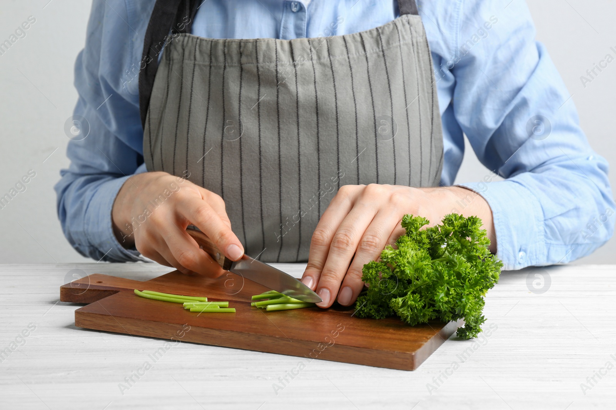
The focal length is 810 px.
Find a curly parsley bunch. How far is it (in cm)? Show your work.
Location: (433, 274)
Edge pixels: (358, 299), (494, 256)
Size in the image = √((494 - 358)² + (299 - 256)²) = 143 px
Actual size ≈ 14.1 cm
Depth = focal length × actual size / size in the image = 810 × 14.1 / 143 = 79.9 cm
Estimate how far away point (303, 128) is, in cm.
102.3
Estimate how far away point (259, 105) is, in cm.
102.6
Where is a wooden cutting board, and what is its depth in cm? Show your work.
Location: (251, 322)
Edge pixels: (60, 292), (436, 347)
Size in the image = √((436 - 60)² + (347 - 292)²) = 380 px
Actual size ≈ 37.3 cm
Depth = focal length × actual size / size in the image = 810 × 37.3 / 380 = 79.5 cm
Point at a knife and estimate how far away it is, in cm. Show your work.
Location: (256, 271)
Edge pixels: (186, 230), (322, 301)
Size in the image = √((322 - 186)² + (301 - 230)²) = 153 px
Actual size ≈ 16.3 cm
Depth = focal length × actual size / size in the image = 810 × 16.3 / 153 = 86.3 cm
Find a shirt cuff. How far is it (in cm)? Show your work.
Location: (514, 222)
Edge pixels: (497, 181), (533, 265)
Size in the image = √((533 - 497)² + (265 - 181)²) = 91 px
Actual size ≈ 11.2 cm
Depth = focal length × actual size / size in the image = 810 × 11.2 / 91 = 99.7 cm
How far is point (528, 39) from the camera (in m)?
1.104
